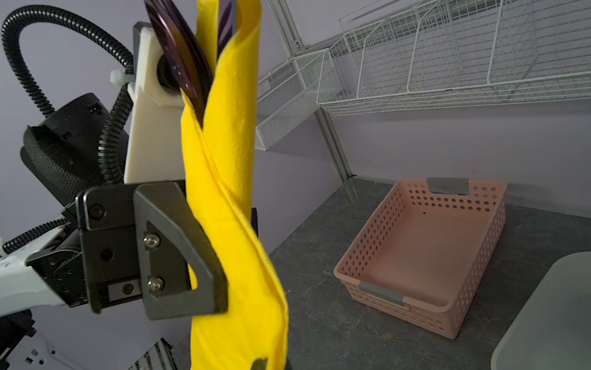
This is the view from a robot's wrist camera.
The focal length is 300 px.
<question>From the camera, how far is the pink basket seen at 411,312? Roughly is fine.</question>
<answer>50 centimeters</answer>
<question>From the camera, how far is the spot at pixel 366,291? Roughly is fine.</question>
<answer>53 centimeters</answer>
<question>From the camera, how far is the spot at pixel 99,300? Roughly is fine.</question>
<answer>15 centimeters</answer>
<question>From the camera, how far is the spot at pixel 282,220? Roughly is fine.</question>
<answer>91 centimeters</answer>
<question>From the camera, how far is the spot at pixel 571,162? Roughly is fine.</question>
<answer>57 centimeters</answer>
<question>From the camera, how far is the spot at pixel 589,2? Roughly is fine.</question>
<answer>44 centimeters</answer>
